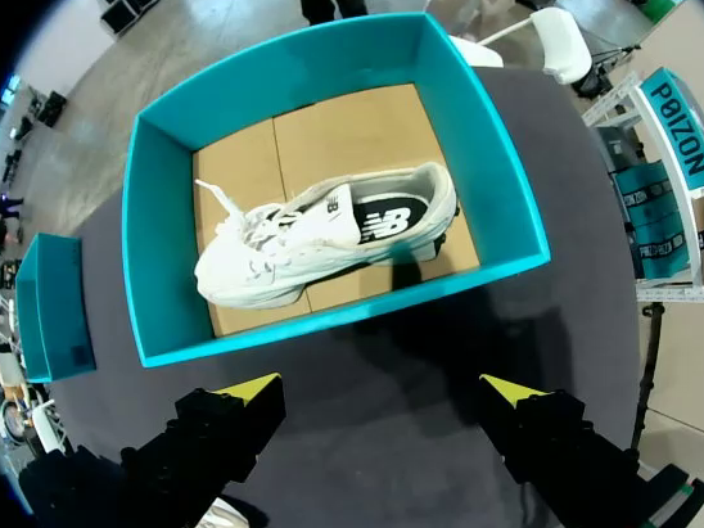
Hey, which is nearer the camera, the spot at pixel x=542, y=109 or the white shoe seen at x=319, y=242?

The white shoe seen at x=319, y=242.

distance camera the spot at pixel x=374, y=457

29.4cm.

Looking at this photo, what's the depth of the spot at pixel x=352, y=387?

30.6cm.

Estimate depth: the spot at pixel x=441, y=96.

26.2cm.

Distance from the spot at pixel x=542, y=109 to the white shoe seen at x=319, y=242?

43.5cm.

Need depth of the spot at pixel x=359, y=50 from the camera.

25.3cm.

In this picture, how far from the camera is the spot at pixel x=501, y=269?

17.0cm.

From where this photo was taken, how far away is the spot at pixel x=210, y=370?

32.6cm.

